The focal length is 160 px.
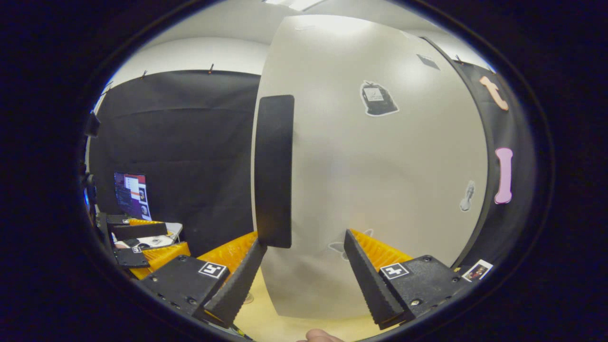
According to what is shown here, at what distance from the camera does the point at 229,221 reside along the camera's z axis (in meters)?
0.785

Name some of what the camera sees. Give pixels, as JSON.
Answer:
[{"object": "cabinet door", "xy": [380, 190]}]

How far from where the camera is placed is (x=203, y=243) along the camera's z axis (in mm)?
773

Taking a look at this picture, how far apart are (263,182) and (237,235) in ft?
2.762

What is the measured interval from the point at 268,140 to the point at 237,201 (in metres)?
0.766

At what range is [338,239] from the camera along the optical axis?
15.5 cm

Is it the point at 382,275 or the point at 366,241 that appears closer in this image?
the point at 382,275

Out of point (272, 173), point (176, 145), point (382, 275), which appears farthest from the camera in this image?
point (176, 145)

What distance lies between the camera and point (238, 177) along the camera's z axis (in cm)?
78.2

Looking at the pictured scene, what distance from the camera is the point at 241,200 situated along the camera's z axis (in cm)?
76.5

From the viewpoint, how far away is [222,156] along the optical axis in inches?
32.26

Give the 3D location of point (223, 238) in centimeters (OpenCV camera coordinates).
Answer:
(-52.7, 46.7, 80.2)

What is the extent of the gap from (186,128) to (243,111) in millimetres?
401

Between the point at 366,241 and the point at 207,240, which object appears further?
the point at 207,240

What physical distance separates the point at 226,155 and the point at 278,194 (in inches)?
34.08

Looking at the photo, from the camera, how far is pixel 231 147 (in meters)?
0.830

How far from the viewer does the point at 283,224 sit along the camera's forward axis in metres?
0.119

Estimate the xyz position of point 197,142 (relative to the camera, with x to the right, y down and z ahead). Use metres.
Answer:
(-0.650, -0.221, 0.726)
